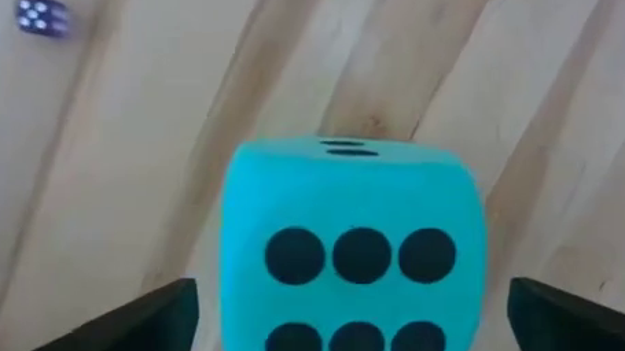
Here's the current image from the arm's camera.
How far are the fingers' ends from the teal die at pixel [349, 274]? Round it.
2 cm.

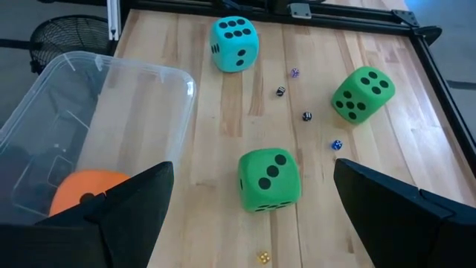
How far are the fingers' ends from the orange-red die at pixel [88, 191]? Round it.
27 cm.

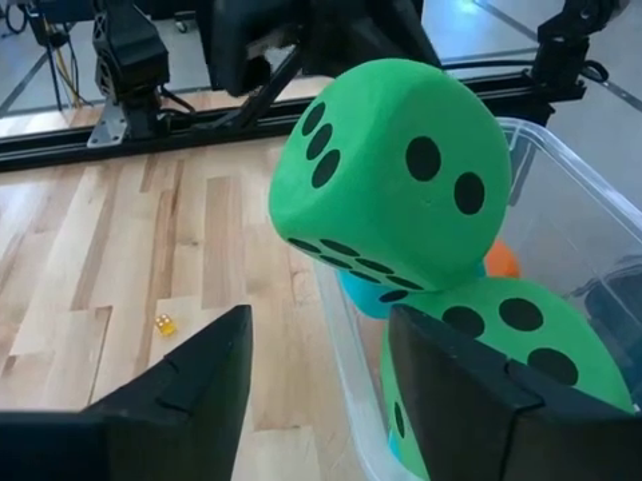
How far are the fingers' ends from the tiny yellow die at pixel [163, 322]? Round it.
32 cm.

